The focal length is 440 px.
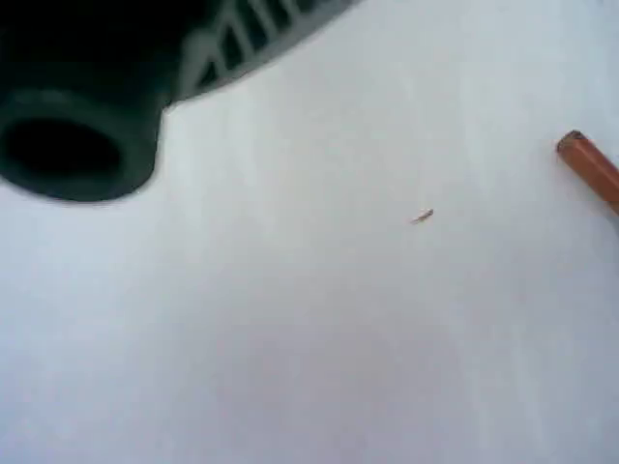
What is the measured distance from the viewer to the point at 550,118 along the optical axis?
0.210m

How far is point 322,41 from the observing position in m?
0.226

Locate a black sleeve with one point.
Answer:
[78, 144]

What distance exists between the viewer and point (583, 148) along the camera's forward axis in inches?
7.95

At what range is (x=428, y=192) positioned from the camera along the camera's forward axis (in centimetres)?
22.5

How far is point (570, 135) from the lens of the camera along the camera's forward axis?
20.7 centimetres

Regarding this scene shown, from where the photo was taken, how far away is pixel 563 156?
0.210 meters

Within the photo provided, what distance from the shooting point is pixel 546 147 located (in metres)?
0.212
